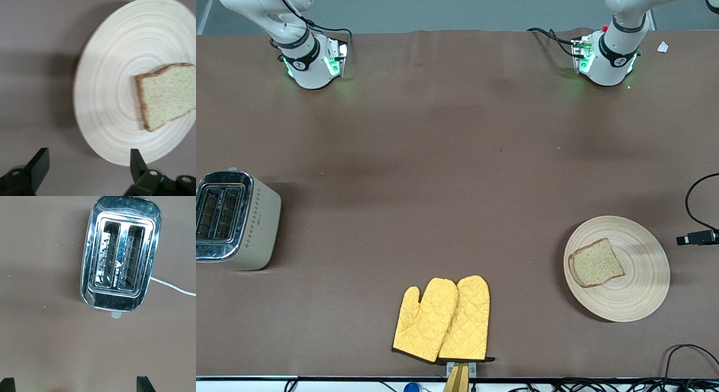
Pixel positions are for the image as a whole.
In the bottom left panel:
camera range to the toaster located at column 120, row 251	44.5 cm
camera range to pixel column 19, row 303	64.2 cm
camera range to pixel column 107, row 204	42.2 cm
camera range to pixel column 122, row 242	44.1 cm
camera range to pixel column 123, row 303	46.9 cm
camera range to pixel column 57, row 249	61.0 cm
